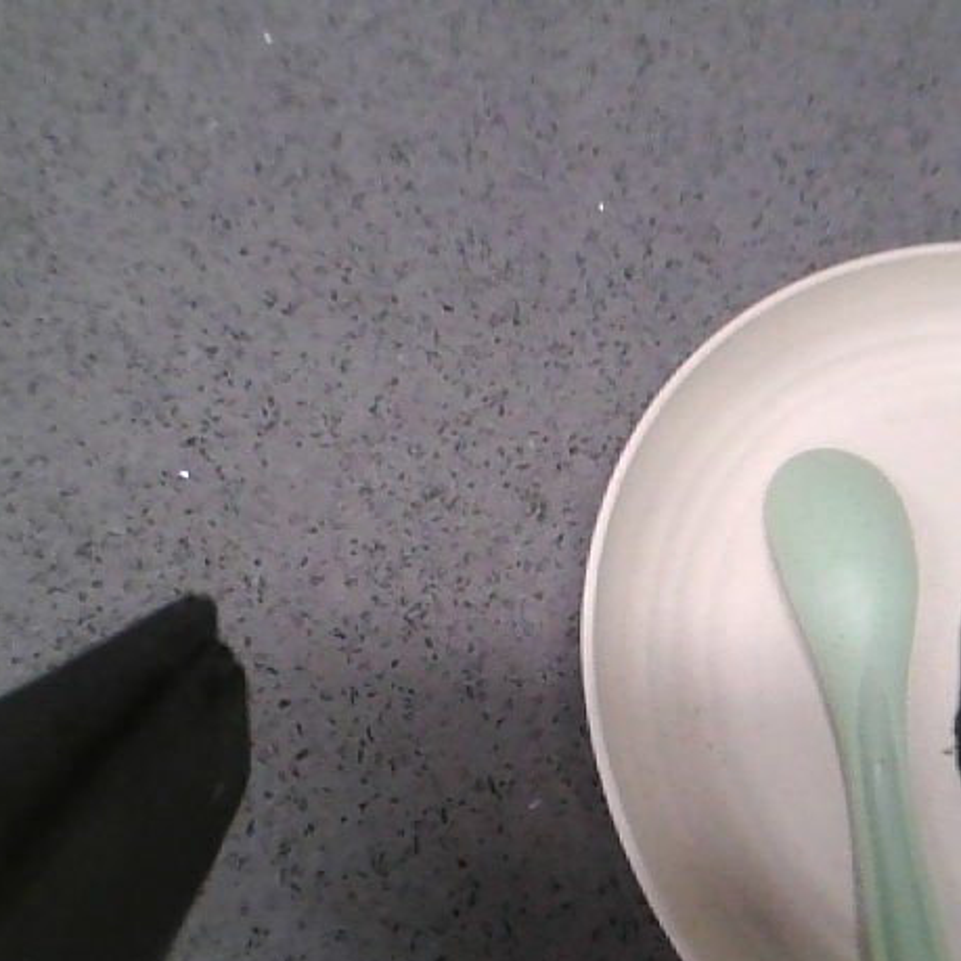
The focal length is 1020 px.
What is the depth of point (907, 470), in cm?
28.1
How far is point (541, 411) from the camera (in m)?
0.29
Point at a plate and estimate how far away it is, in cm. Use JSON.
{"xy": [926, 361], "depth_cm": 29.0}
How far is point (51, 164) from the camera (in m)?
0.32
